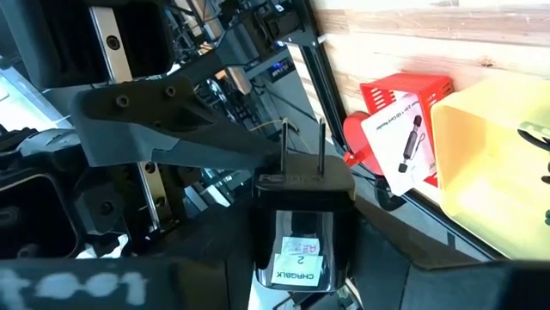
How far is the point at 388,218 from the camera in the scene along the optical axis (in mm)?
82

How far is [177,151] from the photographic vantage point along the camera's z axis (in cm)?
10.4

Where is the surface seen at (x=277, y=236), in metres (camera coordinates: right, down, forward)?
(0.000, 0.024, 0.083)

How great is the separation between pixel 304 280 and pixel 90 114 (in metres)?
0.099

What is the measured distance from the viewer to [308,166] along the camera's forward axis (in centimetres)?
9.3

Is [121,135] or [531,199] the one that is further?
[531,199]

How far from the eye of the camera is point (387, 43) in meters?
0.387

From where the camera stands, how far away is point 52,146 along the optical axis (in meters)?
0.138

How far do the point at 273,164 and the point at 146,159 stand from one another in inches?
2.10

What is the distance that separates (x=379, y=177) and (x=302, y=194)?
0.591 metres

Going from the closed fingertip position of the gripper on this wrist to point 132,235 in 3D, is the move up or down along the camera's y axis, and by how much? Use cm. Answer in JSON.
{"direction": "down", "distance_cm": 2.1}

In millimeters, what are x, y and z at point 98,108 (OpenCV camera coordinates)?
(-70, -19, 108)

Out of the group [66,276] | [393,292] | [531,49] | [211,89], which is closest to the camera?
[66,276]

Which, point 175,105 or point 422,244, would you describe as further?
point 175,105

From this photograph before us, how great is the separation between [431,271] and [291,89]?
12.892 ft

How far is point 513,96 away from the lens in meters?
0.238

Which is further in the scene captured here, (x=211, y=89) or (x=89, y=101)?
(x=211, y=89)

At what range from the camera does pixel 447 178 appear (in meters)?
0.349

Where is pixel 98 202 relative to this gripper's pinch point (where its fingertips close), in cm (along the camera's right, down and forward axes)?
(-9.4, 0.2, 2.1)

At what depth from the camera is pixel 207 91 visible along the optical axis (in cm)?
406.8

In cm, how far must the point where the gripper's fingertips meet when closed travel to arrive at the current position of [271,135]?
505.9

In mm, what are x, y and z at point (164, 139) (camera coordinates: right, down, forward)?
(-42, -7, 104)

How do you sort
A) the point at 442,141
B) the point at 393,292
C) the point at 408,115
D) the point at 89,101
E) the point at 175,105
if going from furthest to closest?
the point at 408,115
the point at 442,141
the point at 175,105
the point at 89,101
the point at 393,292

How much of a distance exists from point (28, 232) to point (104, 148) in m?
0.055

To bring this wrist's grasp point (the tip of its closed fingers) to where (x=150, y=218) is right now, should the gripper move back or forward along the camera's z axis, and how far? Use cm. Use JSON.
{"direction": "forward", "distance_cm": 4.2}

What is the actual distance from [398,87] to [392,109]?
27mm

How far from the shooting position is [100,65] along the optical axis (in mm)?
124
